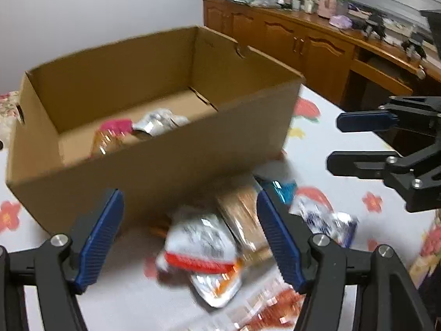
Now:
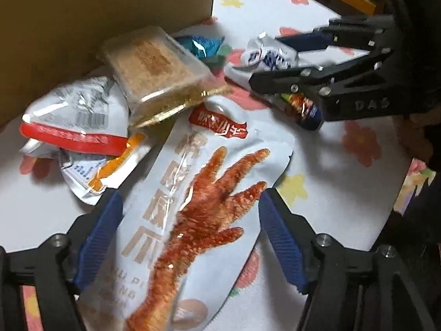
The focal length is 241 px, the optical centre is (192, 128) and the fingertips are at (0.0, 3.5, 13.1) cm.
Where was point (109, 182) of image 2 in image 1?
[230, 294]
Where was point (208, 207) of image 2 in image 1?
[282, 307]
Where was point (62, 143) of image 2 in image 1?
[194, 268]
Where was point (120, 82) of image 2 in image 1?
[230, 224]
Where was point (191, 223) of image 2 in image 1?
[269, 311]
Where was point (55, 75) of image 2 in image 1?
[170, 203]
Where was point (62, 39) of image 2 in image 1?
[182, 182]
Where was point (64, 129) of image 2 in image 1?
[196, 259]
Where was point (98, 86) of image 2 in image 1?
[213, 225]
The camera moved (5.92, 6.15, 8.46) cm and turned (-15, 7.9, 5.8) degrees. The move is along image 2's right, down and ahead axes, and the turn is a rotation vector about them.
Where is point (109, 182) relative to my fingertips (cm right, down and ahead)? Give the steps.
Same point in image 1: (230, 294)
Lens distortion: too large to triangulate
Estimated depth ≈ 12.2 cm
Right of the camera ≈ -4.4 cm
Down from the camera ≈ 2.9 cm
From the fingertips = (right, down, depth) - fingertips = (-4.4, 2.9, 12.2) - (0.0, 3.5, 13.1) = (-4.4, -0.6, -0.9) cm
Would the fingertips close on that exact spot? maybe
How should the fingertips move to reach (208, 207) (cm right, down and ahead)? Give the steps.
Same point in image 1: (282, 307)
Lens distortion: too large to triangulate
Estimated depth ≈ 12.2 cm
Right of the camera ≈ 0.9 cm
Down from the camera ≈ 4.2 cm
From the fingertips = (right, down, depth) - fingertips = (0.9, 4.2, 12.2) - (0.0, 3.5, 13.1) = (0.9, 0.7, -0.9) cm
Would the fingertips close on that exact spot? yes
